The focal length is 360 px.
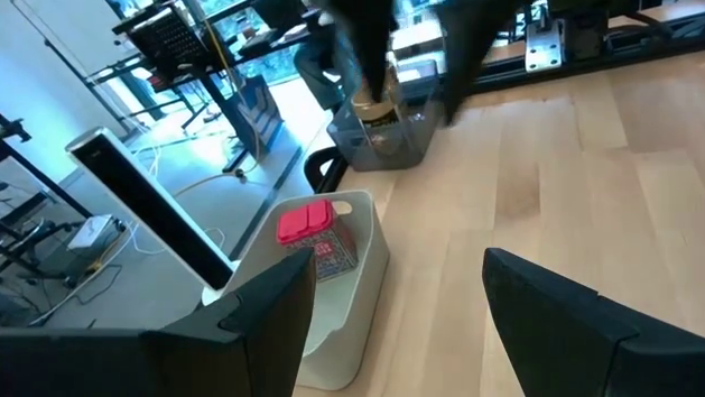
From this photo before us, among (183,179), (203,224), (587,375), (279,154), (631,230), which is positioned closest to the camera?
(587,375)

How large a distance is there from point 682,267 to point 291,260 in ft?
1.155

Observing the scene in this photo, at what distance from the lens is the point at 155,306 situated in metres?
1.889

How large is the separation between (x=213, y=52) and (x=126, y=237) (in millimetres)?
1473

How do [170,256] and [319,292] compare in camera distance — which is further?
[170,256]

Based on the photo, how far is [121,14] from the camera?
3.502 meters

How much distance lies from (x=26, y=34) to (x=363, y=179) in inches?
173.48

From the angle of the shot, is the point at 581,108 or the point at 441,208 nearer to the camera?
the point at 441,208

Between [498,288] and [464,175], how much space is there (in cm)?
40.7

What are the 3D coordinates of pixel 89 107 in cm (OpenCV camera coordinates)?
(-277.6, -96.3, 382.3)

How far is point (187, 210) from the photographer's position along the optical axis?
270.0cm

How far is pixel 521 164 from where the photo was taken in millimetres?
454

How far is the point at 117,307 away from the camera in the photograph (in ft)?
6.600

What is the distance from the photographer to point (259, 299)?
71 millimetres

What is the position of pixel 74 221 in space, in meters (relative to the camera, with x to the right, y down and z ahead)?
(-2.254, 0.187, 2.935)

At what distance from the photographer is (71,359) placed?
3.6cm

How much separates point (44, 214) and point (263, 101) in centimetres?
216.1

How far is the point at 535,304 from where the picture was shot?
0.077m

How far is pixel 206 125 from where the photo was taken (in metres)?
3.855

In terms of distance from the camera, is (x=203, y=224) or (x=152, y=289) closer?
(x=152, y=289)

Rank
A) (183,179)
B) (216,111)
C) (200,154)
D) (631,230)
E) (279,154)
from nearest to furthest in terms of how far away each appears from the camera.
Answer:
(631,230) → (279,154) → (183,179) → (200,154) → (216,111)

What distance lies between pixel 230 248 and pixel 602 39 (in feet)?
6.466

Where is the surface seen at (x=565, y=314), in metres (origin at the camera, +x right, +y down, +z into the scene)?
(0.040, 0.022, 0.067)
